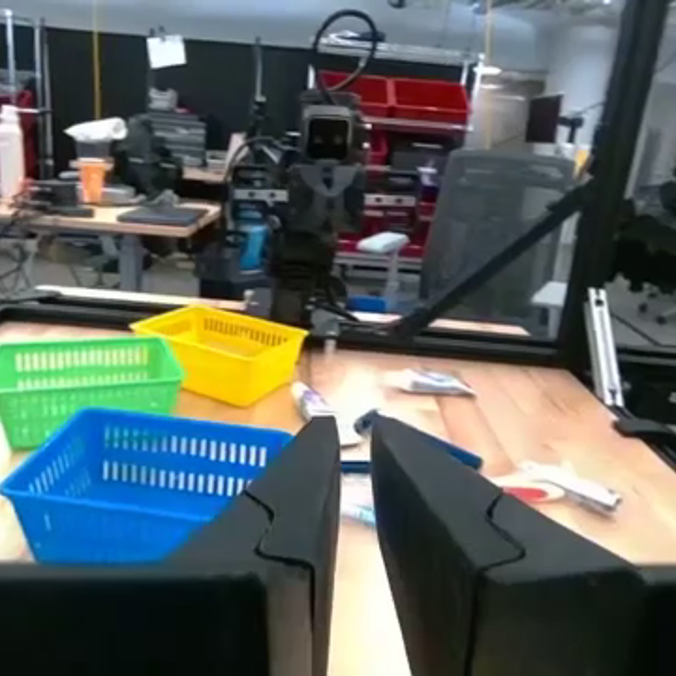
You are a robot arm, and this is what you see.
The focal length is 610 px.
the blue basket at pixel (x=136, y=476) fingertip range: 0.359 meters
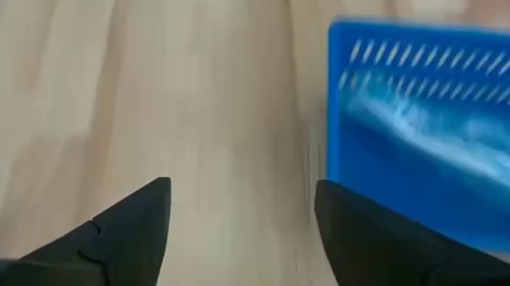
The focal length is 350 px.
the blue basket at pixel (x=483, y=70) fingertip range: 0.178 meters
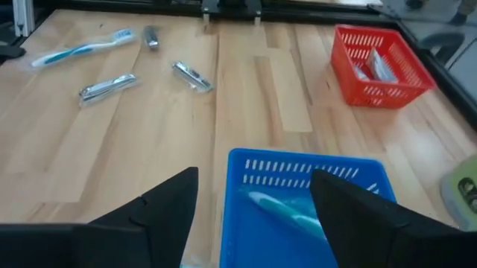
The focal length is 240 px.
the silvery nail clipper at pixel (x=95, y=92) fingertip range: 0.316 meters
